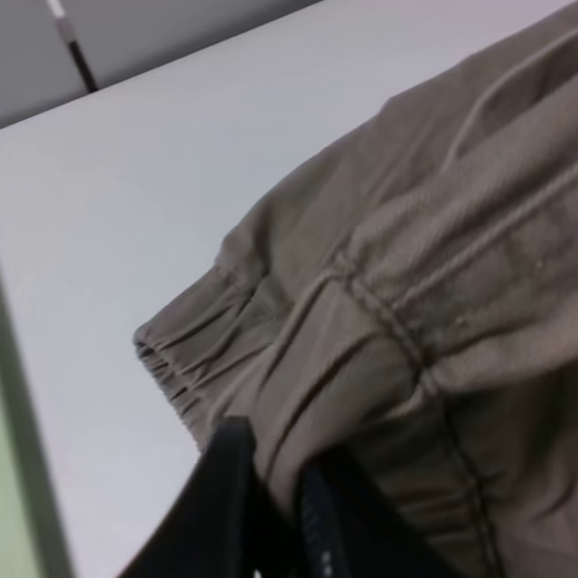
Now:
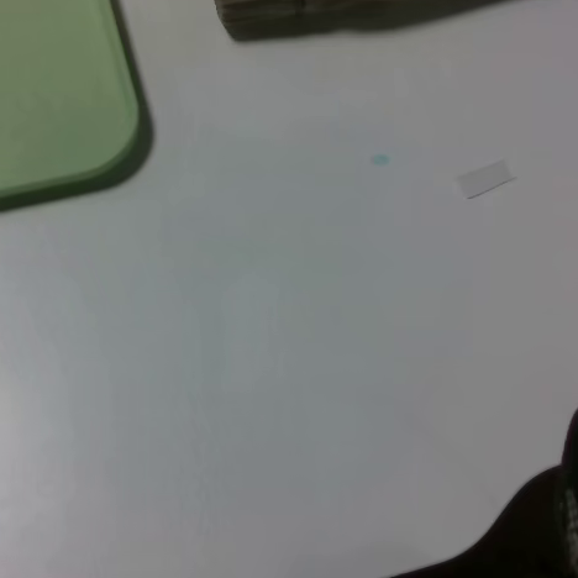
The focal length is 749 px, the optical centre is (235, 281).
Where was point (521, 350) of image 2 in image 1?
out of view
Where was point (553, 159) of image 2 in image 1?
out of view
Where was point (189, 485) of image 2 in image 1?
out of view
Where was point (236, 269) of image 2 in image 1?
out of view
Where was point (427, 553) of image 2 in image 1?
out of view
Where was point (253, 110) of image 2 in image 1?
out of view
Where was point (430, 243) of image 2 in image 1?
out of view
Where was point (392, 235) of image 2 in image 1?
out of view
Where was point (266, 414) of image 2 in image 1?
out of view
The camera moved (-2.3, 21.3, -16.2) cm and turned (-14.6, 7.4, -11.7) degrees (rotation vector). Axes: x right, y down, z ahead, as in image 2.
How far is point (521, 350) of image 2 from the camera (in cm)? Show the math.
In image 1: out of view, so can't triangulate
Estimated depth ≈ 34.5 cm
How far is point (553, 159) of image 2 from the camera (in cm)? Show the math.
In image 1: out of view, so can't triangulate
Estimated depth ≈ 37.8 cm
